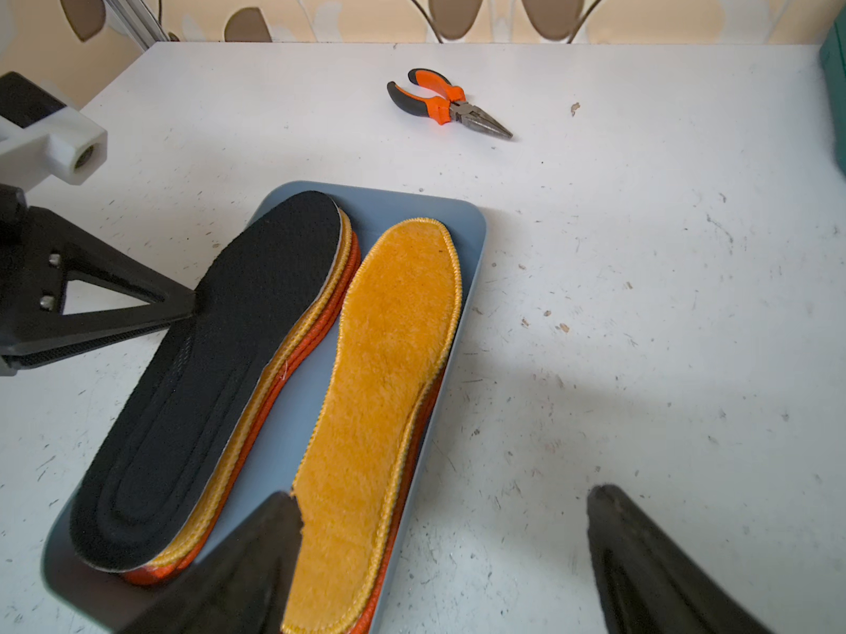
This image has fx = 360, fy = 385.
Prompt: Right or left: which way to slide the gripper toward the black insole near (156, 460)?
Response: left

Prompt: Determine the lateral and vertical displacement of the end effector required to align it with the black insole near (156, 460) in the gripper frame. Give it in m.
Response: left 0.165, then down 0.077

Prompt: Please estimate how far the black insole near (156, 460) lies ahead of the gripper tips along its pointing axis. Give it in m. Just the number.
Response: 0.084

